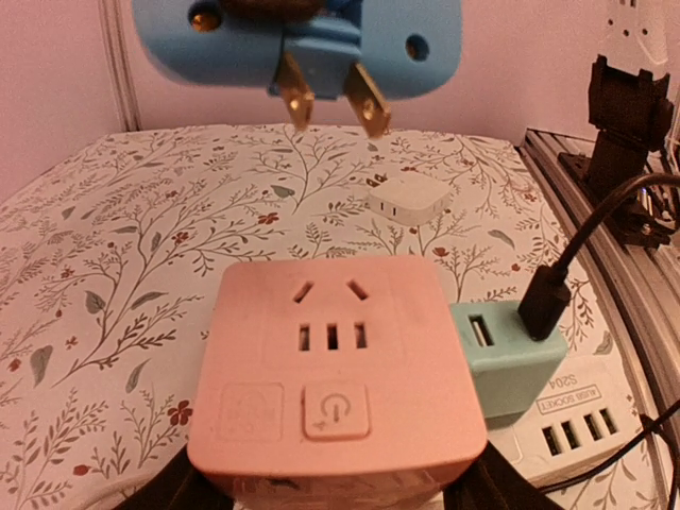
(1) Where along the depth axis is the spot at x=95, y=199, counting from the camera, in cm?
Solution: Roughly 35.3 cm from the viewpoint.
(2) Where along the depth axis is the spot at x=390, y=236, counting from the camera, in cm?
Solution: Roughly 27.4 cm from the viewpoint.
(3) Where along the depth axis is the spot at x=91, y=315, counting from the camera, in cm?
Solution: Roughly 20.8 cm from the viewpoint.
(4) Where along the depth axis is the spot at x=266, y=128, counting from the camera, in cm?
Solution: Roughly 51.0 cm from the viewpoint.
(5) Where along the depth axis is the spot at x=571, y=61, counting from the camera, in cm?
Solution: Roughly 43.7 cm from the viewpoint.
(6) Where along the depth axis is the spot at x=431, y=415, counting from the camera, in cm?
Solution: Roughly 6.6 cm from the viewpoint.
